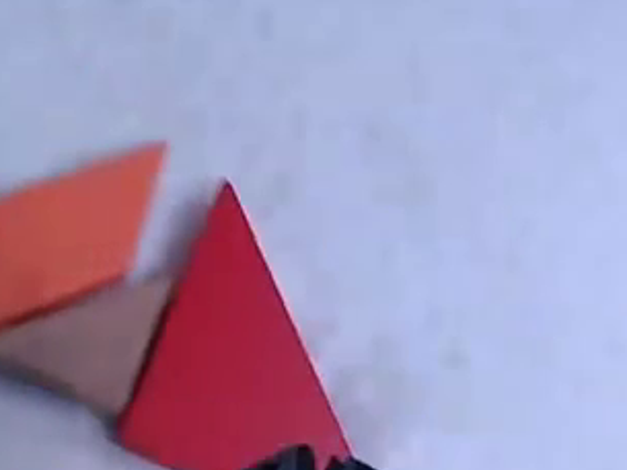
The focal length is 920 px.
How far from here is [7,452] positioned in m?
0.188

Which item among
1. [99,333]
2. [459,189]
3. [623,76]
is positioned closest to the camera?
[99,333]

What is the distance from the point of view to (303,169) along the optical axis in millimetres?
244

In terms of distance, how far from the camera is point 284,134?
0.806 ft

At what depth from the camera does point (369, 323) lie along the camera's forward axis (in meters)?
0.232

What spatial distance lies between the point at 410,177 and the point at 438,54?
44mm

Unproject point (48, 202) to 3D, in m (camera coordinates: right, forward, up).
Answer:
(-0.057, 0.204, 0.007)

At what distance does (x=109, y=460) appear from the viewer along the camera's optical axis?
19.5cm

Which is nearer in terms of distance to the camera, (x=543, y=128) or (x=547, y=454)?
(x=547, y=454)

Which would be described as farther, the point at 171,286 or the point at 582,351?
the point at 582,351

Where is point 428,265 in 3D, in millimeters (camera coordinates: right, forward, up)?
(31, 246, -8)

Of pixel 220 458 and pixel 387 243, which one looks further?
pixel 387 243

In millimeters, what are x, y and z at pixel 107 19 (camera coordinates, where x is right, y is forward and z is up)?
(-50, 239, 53)

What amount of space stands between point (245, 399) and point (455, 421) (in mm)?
57

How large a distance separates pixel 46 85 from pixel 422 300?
105 millimetres

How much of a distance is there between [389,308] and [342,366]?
22 millimetres

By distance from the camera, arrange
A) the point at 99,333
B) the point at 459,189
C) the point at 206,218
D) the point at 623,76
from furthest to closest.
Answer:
the point at 623,76 > the point at 459,189 > the point at 206,218 > the point at 99,333

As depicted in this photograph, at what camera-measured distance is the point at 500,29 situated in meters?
0.292

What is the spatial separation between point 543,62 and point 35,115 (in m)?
0.156

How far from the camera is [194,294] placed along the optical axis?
0.212 meters

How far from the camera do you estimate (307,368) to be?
21.5 cm

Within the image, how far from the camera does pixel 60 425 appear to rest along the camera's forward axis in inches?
7.63

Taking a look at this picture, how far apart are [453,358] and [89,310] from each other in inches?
3.68
